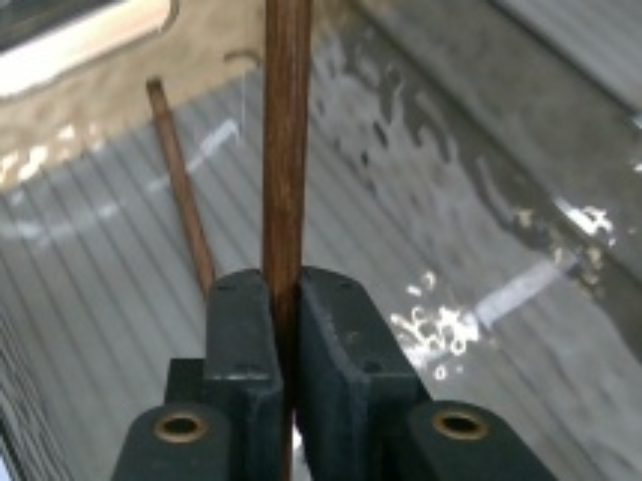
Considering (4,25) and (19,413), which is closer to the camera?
(19,413)

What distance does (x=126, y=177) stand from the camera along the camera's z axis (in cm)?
26.3

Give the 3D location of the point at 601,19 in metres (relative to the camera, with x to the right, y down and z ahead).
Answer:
(0.126, -0.101, 0.324)

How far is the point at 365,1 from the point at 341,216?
0.089 metres

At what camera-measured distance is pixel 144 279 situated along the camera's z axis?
0.785 ft

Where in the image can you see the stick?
(288, 100)

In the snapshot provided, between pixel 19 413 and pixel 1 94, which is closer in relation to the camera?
pixel 19 413

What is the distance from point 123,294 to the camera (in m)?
0.237

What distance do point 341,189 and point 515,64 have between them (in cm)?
7.7

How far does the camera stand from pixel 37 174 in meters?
0.261

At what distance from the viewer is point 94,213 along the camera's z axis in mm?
253

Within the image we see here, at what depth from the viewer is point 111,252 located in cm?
24.5

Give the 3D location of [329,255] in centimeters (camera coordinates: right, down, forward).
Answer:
(0.3, 0.6, 25.0)

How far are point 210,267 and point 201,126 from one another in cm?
7.2

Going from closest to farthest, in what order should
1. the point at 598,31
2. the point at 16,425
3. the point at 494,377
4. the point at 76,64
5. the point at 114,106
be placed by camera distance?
the point at 16,425 < the point at 494,377 < the point at 76,64 < the point at 114,106 < the point at 598,31

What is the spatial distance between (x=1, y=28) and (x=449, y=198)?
0.171 m

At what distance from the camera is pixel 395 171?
24.8 centimetres

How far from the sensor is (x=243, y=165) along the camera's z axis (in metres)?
0.269
